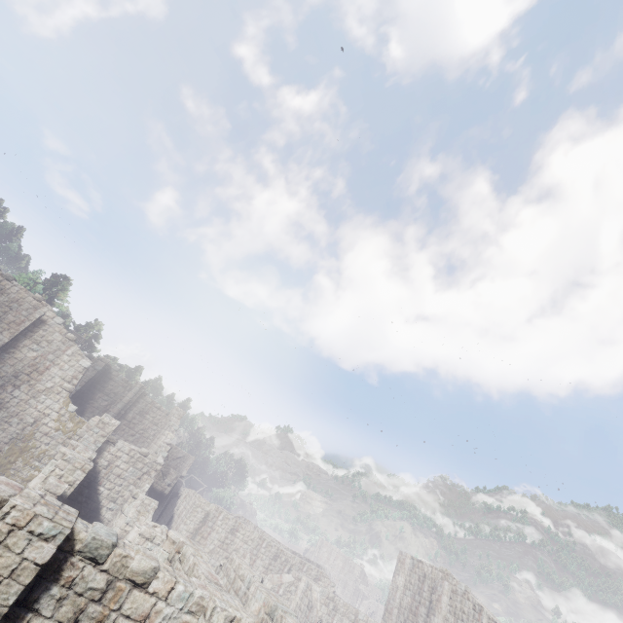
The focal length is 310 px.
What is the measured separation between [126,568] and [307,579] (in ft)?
83.1

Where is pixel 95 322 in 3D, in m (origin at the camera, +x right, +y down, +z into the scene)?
(-50.83, 2.64, 73.44)

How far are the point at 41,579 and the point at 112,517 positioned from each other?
2009 centimetres

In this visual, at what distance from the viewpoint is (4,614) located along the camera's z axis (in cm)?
571

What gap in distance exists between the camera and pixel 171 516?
98.2 feet

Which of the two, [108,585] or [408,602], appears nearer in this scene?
[108,585]

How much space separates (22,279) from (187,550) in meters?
61.7

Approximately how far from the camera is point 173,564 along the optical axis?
1089cm

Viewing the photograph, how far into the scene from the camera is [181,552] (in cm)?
1107

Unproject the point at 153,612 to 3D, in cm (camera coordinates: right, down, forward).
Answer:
(-356, 679, 702)

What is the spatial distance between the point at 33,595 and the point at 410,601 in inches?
1313

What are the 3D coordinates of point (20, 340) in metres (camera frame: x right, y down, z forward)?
(-20.73, 2.05, 22.22)

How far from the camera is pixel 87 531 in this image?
6.87 m

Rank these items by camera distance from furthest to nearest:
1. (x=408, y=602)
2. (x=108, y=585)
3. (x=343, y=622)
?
(x=408, y=602), (x=343, y=622), (x=108, y=585)

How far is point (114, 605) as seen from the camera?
22.1 feet

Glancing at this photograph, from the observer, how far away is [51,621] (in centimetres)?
620

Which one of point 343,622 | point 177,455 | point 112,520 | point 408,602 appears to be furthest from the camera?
point 177,455

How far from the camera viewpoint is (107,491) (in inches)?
886

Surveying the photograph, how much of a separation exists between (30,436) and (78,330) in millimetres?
60692

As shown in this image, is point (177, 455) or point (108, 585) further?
point (177, 455)

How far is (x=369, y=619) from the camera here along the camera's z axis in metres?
27.4

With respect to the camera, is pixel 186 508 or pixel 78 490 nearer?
pixel 78 490

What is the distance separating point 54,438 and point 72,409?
6.73ft
